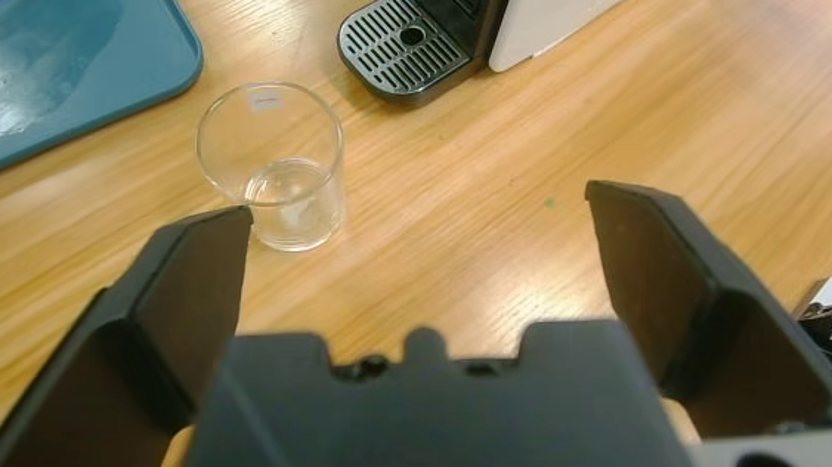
### I'm wondering whether the silver metal grate near <396, 48> is less wide than 20 cm. (Y/N)
Y

### Distance of the silver metal grate near <396, 48> from the lens?
32.0 cm

### the depth at the tray?
31.9 cm

